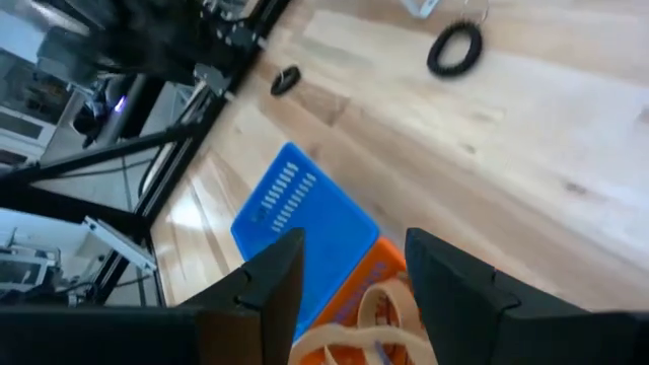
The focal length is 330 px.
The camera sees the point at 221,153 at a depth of 0.546 m.
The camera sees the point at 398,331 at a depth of 0.213 m.
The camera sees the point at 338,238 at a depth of 0.318 m.
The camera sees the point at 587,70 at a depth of 0.224 m.
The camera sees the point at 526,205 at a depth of 0.222 m.
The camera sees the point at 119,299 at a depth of 0.634 m.
